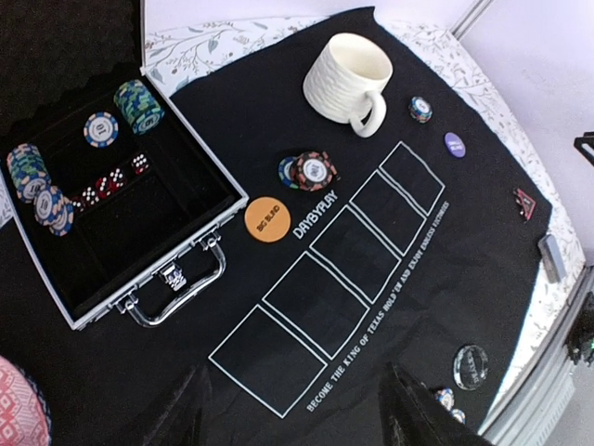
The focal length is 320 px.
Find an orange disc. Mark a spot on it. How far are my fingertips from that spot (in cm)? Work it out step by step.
Where the fingertips would meet: at (295, 379), depth ≈ 9.4 cm
Orange disc: at (266, 218), depth ≈ 32.9 cm
Forward = object depth - fingertip depth = 32.9 - 9.4 = 23.5 cm
Right of the fingertips ≈ -2.9 cm
Down from the fingertips ≈ -5.2 cm
Straight-line distance = √(forward² + right² + down²) = √(23.5² + (-2.9)² + (-5.2)²) = 24.2 cm
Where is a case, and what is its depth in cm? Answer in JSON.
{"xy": [133, 250], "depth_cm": 27.3}
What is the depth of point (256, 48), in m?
0.422
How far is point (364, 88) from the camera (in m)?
0.349
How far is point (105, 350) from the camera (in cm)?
23.7
